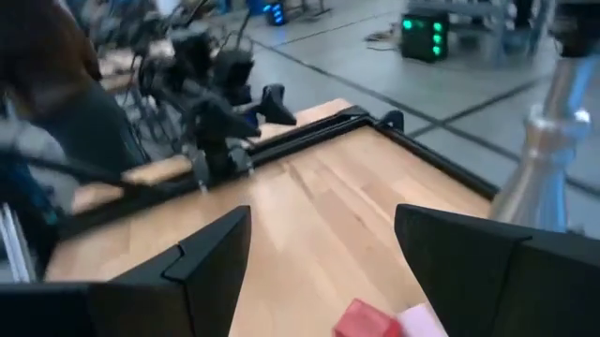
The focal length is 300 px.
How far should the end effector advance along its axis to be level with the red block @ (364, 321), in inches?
5.6 in.
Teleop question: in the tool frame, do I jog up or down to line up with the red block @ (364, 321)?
Down.
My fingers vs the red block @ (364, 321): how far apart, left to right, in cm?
Right: 5.7 cm.
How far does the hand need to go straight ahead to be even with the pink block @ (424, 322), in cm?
15.3 cm.
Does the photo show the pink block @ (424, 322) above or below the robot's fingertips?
Below.
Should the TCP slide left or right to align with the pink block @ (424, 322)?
Right.
